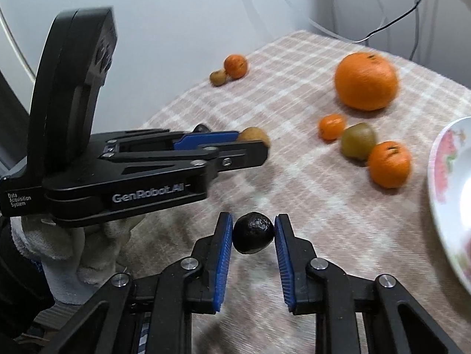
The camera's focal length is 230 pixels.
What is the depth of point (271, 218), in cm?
17.6
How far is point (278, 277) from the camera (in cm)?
14.5
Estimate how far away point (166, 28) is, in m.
0.301
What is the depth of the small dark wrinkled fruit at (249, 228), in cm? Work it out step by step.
Real size: about 2.2 cm
Edge pixels: (243, 215), (260, 250)
Size in the image = sqrt((260 - 243)^2 + (250 - 215)^2) = 39 px
Distance = focal length * real size / size in the image = 230 * 2.2 / 39 = 13.0 cm
